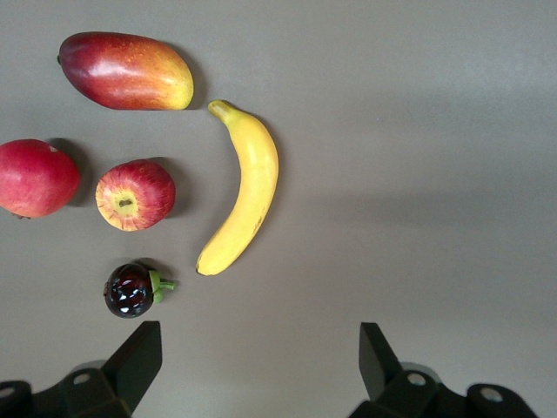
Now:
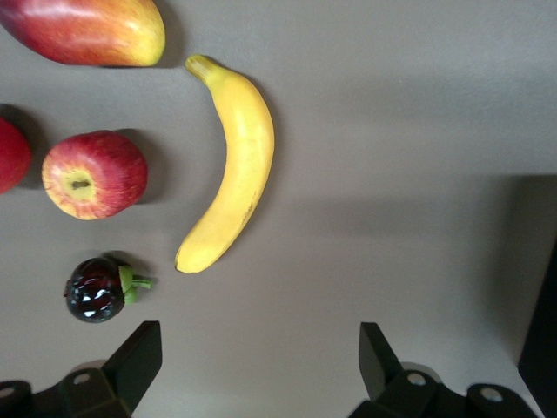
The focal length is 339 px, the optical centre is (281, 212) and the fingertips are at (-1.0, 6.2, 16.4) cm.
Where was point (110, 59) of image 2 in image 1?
[152, 106]
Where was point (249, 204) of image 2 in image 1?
[258, 217]
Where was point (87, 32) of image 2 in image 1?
[137, 88]
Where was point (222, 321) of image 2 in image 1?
[234, 317]
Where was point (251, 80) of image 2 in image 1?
[260, 120]
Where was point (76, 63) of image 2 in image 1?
[124, 109]
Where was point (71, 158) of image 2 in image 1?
[120, 183]
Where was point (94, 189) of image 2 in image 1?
[136, 206]
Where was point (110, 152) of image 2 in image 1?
[149, 177]
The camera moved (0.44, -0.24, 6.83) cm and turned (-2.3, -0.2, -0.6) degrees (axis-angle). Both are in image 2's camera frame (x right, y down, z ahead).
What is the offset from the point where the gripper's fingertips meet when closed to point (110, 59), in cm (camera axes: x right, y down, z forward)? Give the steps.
Same point in image 1: (152, 106)
Lens distortion: small
Without the rotation = (152, 106) rotated by (2.3, 0.2, 0.6) degrees = (153, 90)
Shift in x = 153 - 110 = 43 px
Pixels from centre = 153 - 281 = -128 px
Depth = (focal length * move right - pixels from centre * move ahead) / shift = (339 * 0.44 - (-128) * 6.83) / 43 = (149.16 - (-874.24)) / 43 = 1023.4 / 43 = 23.8 cm
Right of the camera ≈ -12.2 cm
Down from the camera ≈ -10.8 cm
From the fingertips = (right, down, depth) - fingertips = (-12.2, -10.8, 23.8) - (-1.0, 6.2, 16.4) = (-11.2, -17.0, 7.4) cm
Would the fingertips close on that exact spot? no
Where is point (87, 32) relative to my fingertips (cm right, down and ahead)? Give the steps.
Same point in image 1: (137, 88)
Lens distortion: small
Without the rotation = (137, 88) rotated by (2.3, 0.2, 0.6) degrees = (138, 71)
Shift in x = 138 - 87 = 51 px
Pixels from centre = 138 - 281 = -143 px
Depth = (focal length * move right - pixels from centre * move ahead) / shift = (339 * 0.44 - (-143) * 6.83) / 51 = (149.16 - (-976.69)) / 51 = 1125.85 / 51 = 22.1 cm
Right of the camera ≈ -12.8 cm
Down from the camera ≈ -11.9 cm
From the fingertips = (right, down, depth) - fingertips = (-12.8, -11.9, 22.1) - (-1.0, 6.2, 16.4) = (-11.8, -18.1, 5.7) cm
Would the fingertips close on that exact spot? no
